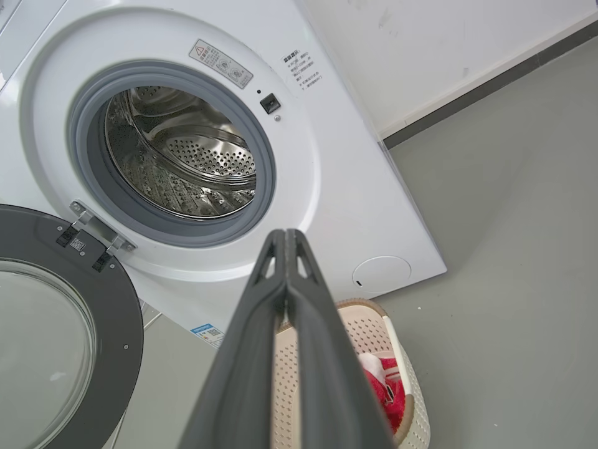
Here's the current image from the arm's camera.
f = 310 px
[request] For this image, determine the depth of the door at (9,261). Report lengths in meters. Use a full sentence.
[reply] The distance from the camera to the door at (9,261) is 0.441 m.
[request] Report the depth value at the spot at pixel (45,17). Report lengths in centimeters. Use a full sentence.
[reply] The depth of the spot at pixel (45,17) is 35.3 cm.
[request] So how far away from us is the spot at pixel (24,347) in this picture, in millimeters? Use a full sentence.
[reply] From where the picture was taken, the spot at pixel (24,347) is about 439 mm away.
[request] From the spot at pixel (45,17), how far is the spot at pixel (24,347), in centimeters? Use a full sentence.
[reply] The 3D distance between the spot at pixel (45,17) and the spot at pixel (24,347) comes to 46.9 cm.
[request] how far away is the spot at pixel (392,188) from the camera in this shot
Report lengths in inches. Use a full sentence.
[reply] From where the picture was taken, the spot at pixel (392,188) is about 19.6 in away.
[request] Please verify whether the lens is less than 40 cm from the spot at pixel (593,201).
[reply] no
